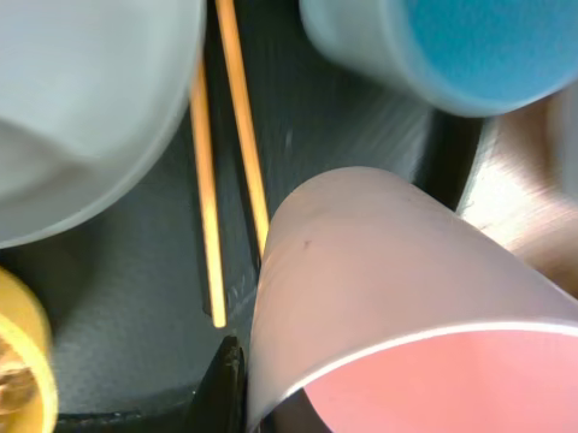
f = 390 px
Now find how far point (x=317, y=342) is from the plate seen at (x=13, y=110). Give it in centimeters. 14
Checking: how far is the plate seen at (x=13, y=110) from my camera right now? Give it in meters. 0.14
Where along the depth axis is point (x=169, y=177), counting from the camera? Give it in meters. 0.17
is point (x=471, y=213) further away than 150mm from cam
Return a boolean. true
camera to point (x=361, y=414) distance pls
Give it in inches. 5
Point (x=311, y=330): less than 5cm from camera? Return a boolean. false
